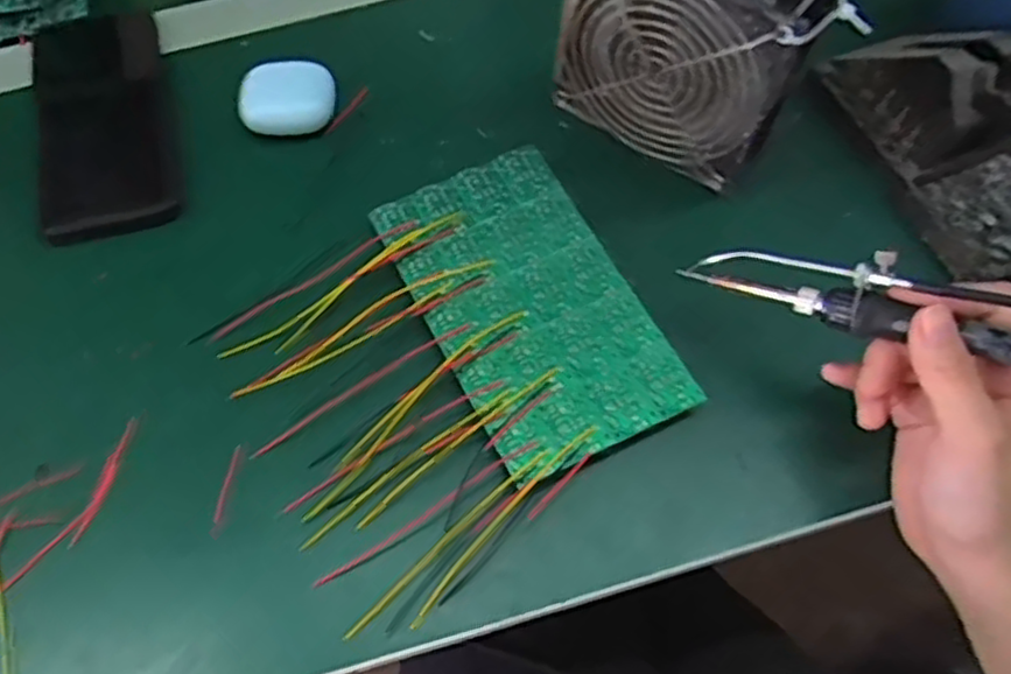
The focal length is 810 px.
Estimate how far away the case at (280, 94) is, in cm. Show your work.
Edge pixels: (237, 101), (336, 101)
Physical span ≈ 5.9 cm
Apparent span = 336 - 237 = 99 px
Depth = focal length × physical span / apparent span = 810 × 5.9 / 99 = 48.3 cm
